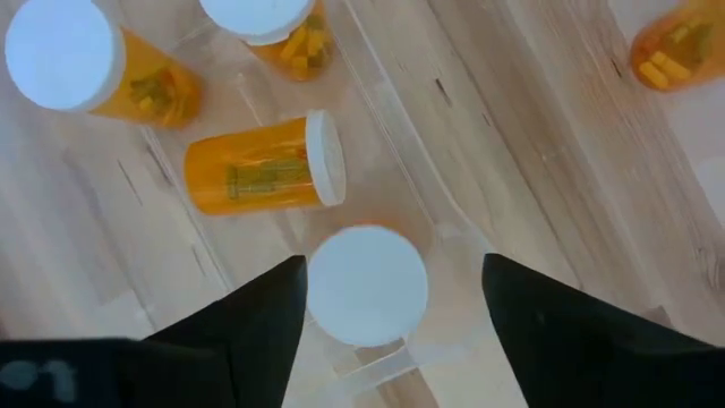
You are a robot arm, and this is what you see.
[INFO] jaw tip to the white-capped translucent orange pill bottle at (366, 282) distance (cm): 2.6
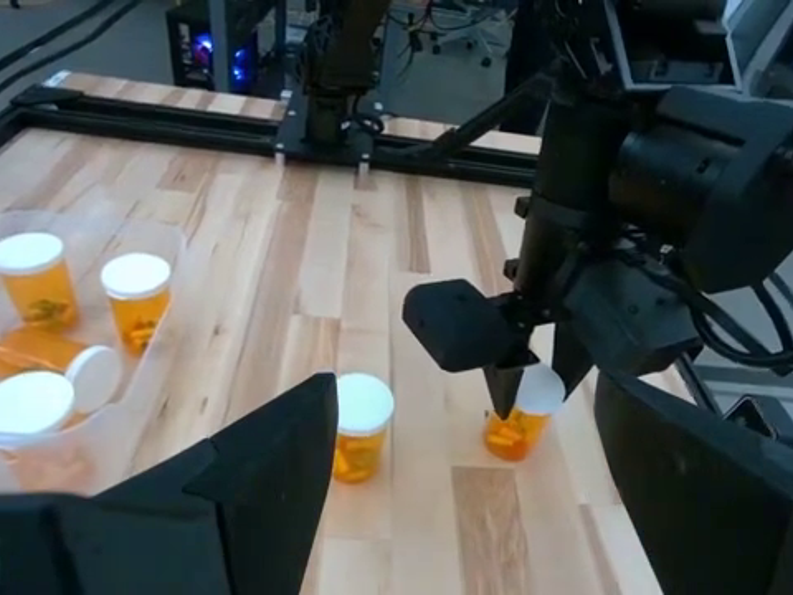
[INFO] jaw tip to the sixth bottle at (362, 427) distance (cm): 22.4
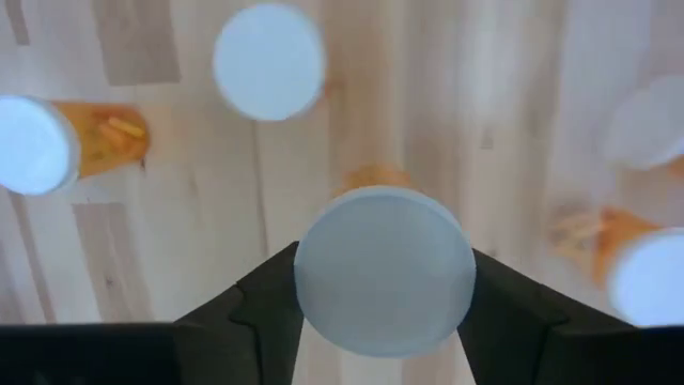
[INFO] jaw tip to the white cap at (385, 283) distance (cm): 2.5
